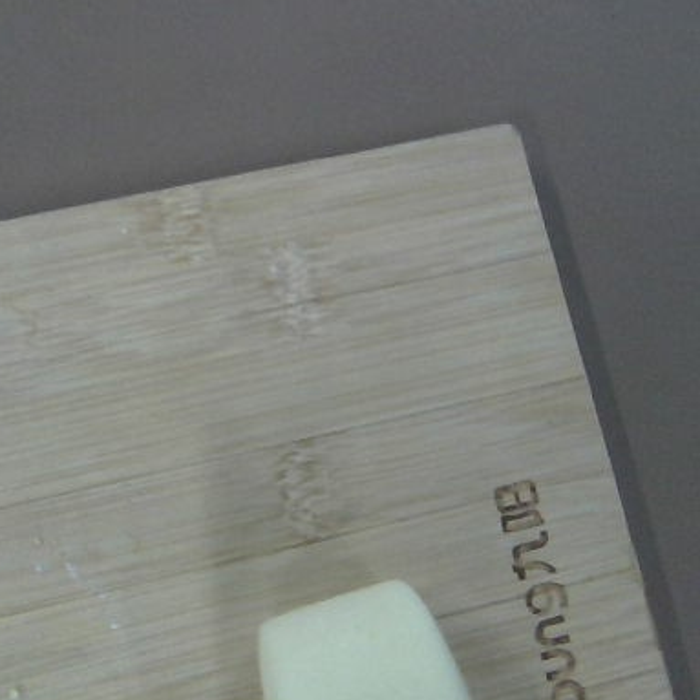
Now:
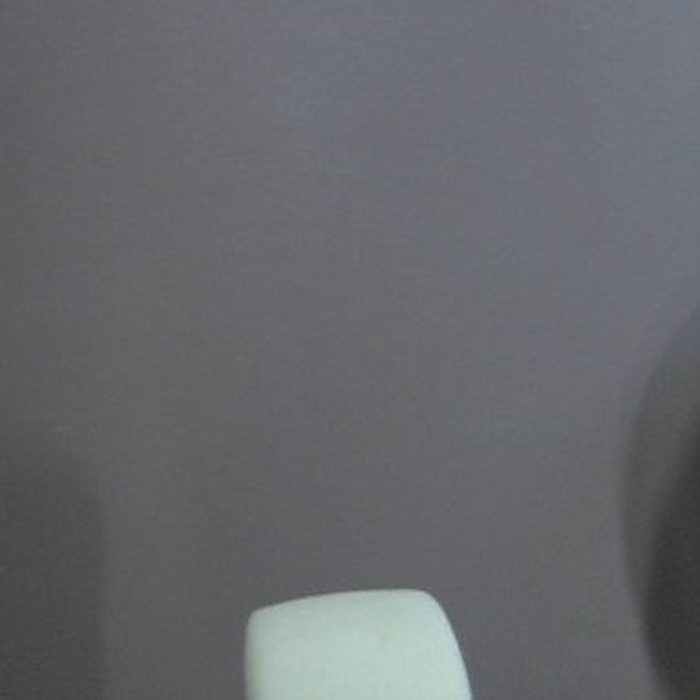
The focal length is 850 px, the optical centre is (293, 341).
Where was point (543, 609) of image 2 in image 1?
out of view
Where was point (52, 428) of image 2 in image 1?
out of view
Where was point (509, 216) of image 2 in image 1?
out of view
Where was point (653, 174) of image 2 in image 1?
out of view
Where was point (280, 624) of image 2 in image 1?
moved
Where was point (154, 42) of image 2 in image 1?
out of view
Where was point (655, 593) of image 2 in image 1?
out of view
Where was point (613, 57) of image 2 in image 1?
out of view
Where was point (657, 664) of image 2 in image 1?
out of view
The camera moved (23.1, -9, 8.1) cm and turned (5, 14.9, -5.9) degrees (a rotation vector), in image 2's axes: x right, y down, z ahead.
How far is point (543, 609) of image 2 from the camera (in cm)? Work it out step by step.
In image 1: out of view, so can't triangulate
Depth ≈ 25.7 cm
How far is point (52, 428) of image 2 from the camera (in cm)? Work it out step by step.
In image 1: out of view, so can't triangulate
Depth ≈ 22.1 cm
